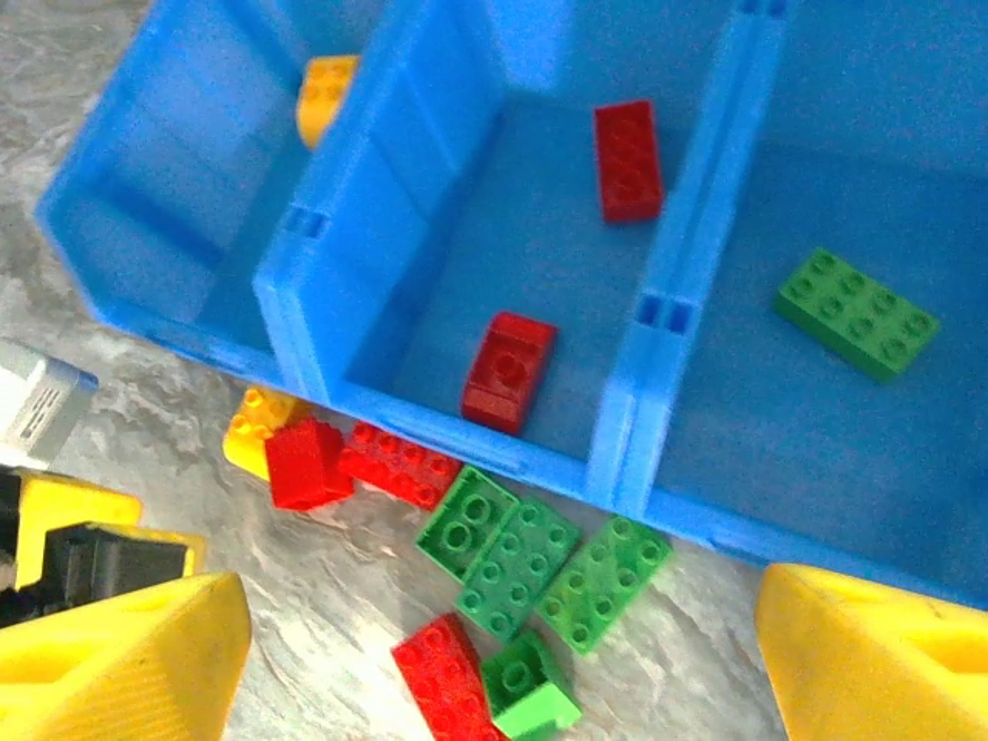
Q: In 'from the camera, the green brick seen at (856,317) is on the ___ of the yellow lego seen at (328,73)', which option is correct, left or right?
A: right
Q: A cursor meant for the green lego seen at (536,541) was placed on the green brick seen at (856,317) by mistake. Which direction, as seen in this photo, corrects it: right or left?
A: left
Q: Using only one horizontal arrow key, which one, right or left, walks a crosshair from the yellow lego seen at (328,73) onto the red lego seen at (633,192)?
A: right
